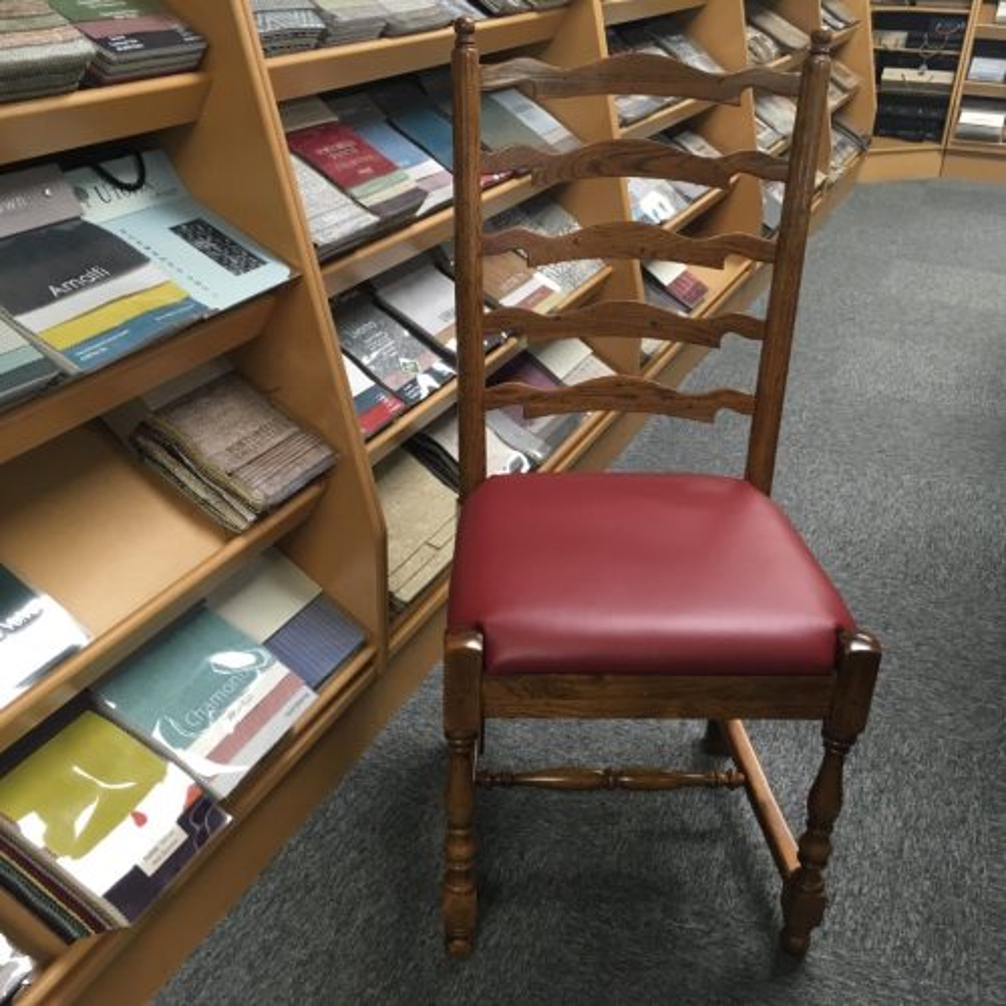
Q1. I want to know how far the chair backrest is from the camera.
A1. 6.5 feet

Q2. Checking: how far is the point at (624, 504) from my camera right now?
A2. 6.2 feet

Q3. does the wooden ladder-back chair sit closer to the lens than the point at (403, 39) does
Reply YES or NO.
A3. YES

Q4. What's the spatial distance between the chair back stile @ (467, 256) and the wooden ladder-back chair @ (644, 536)?
A4. 1.5 feet

Q5. What's the distance from my viewpoint to the red leather seat cushion?
A5. 5.8 feet

